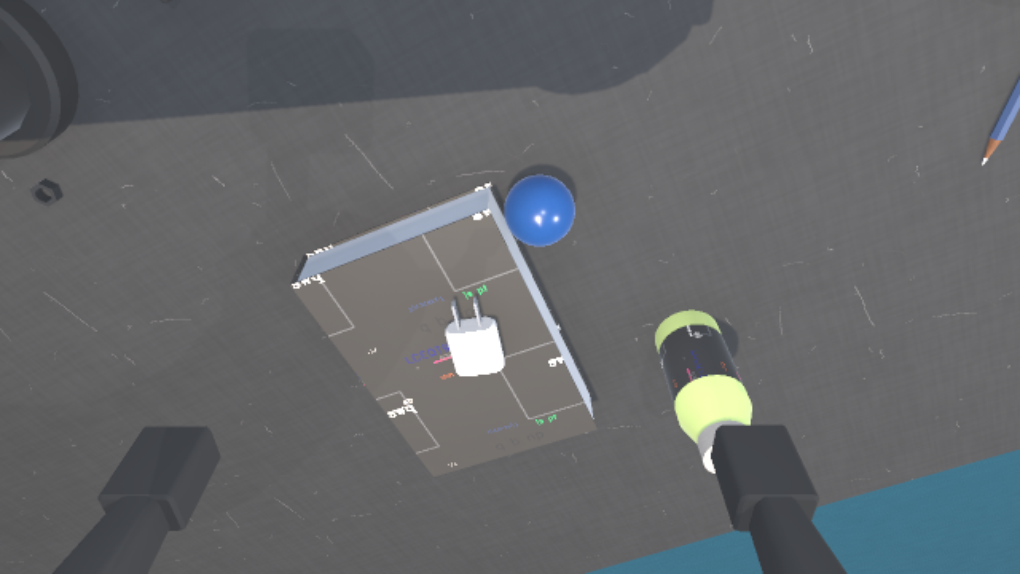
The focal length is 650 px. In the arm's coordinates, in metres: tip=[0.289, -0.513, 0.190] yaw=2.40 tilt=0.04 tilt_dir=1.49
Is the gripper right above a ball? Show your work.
Ball: pixel (539, 211)
Spot straight below the gripper: (490, 26)
Gap right in the image ~ 0.023 m
Gap up in the image ~ -0.085 m
Image right, in the arm's axes = (cos(yaw), sin(yaw)) = (cos(2.40), sin(2.40)) = (-0.737, 0.675)
Image up, in the arm's axes = (-sin(yaw), cos(yaw)) = (-0.675, -0.737)
Move = gap right * image right + gap up * image up = 0.023 * (-0.737, 0.675) + (-0.085) * (-0.675, -0.737) = (0.040, 0.078) m
Target = tip + move = (0.289, -0.513) + (0.040, 0.078) = (0.329, -0.435) m
Distance to move = sqrt(0.040**2 + 0.078**2) = 0.088 m
Lined up (within 0.02 m)? 0.088 >= 0.02, so no
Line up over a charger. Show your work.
Charger: pixel (474, 345)
Spot straight below the gripper: (490, 26)
Gap right in the image ~ -0.015 m
Gap up in the image ~ -0.166 m
Image right, in the arm's axes = (cos(yaw), sin(yaw)) = (cos(2.40), sin(2.40)) = (-0.737, 0.675)
Image up, in the arm's axes = (-sin(yaw), cos(yaw)) = (-0.675, -0.737)
Move = gap right * image right + gap up * image up = -0.015 * (-0.737, 0.675) + (-0.166) * (-0.675, -0.737) = (0.123, 0.112) m
Target = tip + move = (0.289, -0.513) + (0.123, 0.112) = (0.412, -0.401) m
Distance to move = sqrt(0.123**2 + 0.112**2) = 0.166 m
Lined up before the move (within 0.02 m)? 0.166 >= 0.02, so no
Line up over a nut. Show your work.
Nut: pixel (43, 196)
Spot straight below the gripper: (490, 26)
Gap right in the image ~ -0.261 m
Gap up in the image ~ -0.088 m
Image right, in the arm's axes = (cos(yaw), sin(yaw)) = (cos(2.40), sin(2.40)) = (-0.737, 0.675)
Image up, in the arm's axes = (-sin(yaw), cos(yaw)) = (-0.675, -0.737)
Move = gap right * image right + gap up * image up = -0.261 * (-0.737, 0.675) + (-0.088) * (-0.675, -0.737) = (0.252, -0.111) m
Target = tip + move = (0.289, -0.513) + (0.252, -0.111) = (0.541, -0.624) m
Distance to move = sqrt(0.252**2 + (-0.111)**2) = 0.275 m
Lined up before the move (within 0.02 m)? 0.275 >= 0.02, so no
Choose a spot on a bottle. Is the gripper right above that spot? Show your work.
Bottle: pixel (702, 378)
Spot straight below the gripper: (490, 26)
Gap right in the image ~ 0.118 m
Gap up in the image ~ -0.182 m
Image right, in the arm's axes = (cos(yaw), sin(yaw)) = (cos(2.40), sin(2.40)) = (-0.737, 0.675)
Image up, in the arm's axes = (-sin(yaw), cos(yaw)) = (-0.675, -0.737)
Move = gap right * image right + gap up * image up = 0.118 * (-0.737, 0.675) + (-0.182) * (-0.675, -0.737) = (0.036, 0.214) m
Target = tip + move = (0.289, -0.513) + (0.036, 0.214) = (0.325, -0.299) m
Distance to move = sqrt(0.036**2 + 0.214**2) = 0.217 m
Lined up (within 0.02 m)? 0.217 >= 0.02, so no
